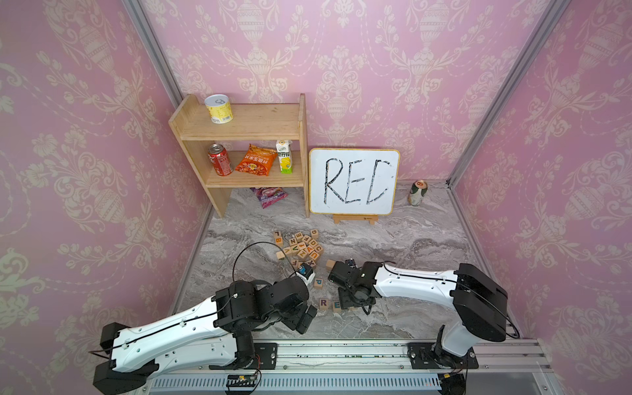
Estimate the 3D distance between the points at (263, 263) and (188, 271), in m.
0.32
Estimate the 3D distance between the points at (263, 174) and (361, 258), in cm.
50.2
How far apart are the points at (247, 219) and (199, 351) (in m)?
0.59
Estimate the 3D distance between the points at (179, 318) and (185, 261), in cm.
63.4
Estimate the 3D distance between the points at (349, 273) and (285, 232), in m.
0.45
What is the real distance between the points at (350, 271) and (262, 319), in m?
0.28
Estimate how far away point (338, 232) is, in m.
1.05
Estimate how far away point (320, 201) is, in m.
1.02
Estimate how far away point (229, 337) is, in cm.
64.3
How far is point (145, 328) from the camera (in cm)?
43.8
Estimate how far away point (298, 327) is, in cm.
59.0
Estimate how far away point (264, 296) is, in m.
0.50
